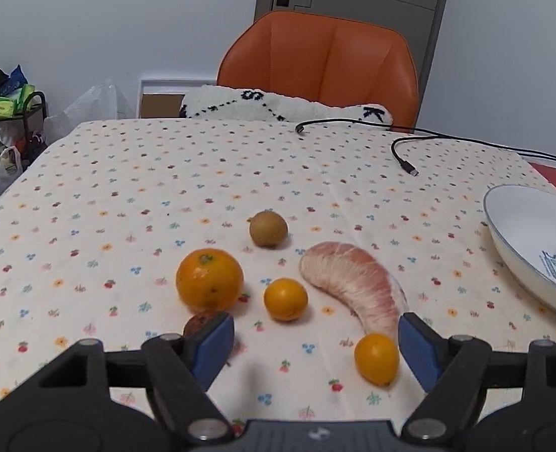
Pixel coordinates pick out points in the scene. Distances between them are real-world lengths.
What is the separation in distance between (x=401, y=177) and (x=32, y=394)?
0.411m

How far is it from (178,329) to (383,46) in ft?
2.735

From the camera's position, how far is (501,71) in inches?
45.33

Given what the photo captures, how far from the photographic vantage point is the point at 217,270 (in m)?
0.205

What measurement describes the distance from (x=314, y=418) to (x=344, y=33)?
90.2 centimetres

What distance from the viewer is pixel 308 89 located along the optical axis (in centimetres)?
88.8

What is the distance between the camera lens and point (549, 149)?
3.110ft

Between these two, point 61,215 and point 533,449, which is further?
point 61,215

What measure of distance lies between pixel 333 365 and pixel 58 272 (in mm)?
192

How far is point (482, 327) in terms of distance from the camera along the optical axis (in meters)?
0.222

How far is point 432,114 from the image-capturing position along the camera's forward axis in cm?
165.6

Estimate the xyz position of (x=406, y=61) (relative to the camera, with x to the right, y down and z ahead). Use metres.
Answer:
(0.292, -0.388, 0.779)

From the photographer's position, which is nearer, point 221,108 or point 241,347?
point 241,347

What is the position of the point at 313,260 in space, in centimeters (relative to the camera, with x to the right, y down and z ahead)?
(2.4, 2.3, 25.1)

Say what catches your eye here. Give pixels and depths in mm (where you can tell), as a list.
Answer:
- smaller oval orange fruit [376, 359]: 178 mm
- dark fruit [196, 324]
- peeled pomelo segment [357, 287]: 227 mm
- brown round fruit [268, 227]: 268 mm
- orange chair [322, 61]: 866 mm

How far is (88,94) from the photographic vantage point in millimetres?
1344

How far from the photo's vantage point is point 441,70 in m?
1.560

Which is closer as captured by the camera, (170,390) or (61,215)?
(170,390)
